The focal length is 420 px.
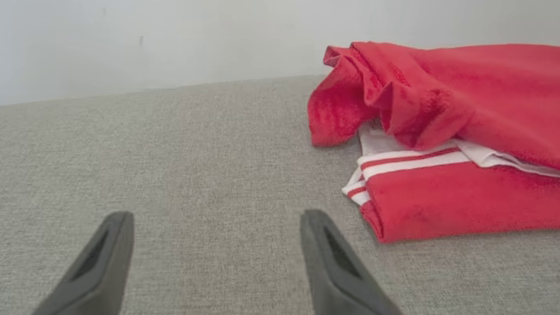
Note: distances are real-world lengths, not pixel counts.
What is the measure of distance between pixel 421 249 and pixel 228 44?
0.38 m

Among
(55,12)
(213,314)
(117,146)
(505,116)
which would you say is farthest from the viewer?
(55,12)

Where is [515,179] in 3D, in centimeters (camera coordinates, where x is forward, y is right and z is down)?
(19.0, 10.0, 1.0)

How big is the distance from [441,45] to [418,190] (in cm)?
36.9

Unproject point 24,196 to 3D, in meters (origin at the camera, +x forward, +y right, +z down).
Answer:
(0.216, -0.140, 0.021)

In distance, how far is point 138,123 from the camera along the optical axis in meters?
0.29

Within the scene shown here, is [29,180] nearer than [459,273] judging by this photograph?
No

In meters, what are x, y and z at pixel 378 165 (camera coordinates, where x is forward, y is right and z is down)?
(0.199, 0.044, 0.004)

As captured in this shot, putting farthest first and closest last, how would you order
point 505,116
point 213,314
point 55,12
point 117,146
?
1. point 55,12
2. point 117,146
3. point 505,116
4. point 213,314

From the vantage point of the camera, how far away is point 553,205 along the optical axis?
0.18 m

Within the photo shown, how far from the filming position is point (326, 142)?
9.50 inches

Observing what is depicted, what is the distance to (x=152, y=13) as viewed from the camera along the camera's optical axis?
18.74 inches

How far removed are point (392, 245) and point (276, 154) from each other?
3.53 inches

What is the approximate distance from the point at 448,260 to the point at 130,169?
0.555 feet

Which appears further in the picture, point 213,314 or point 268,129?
point 268,129

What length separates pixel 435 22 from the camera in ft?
1.62

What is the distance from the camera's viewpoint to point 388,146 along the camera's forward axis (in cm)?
22.6

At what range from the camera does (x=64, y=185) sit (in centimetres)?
22.4

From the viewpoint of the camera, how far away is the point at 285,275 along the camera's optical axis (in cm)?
16.8

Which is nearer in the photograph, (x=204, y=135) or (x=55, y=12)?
(x=204, y=135)

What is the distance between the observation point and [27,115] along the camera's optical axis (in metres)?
0.31

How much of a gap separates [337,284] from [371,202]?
0.11 meters

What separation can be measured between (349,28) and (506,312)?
39.2 cm
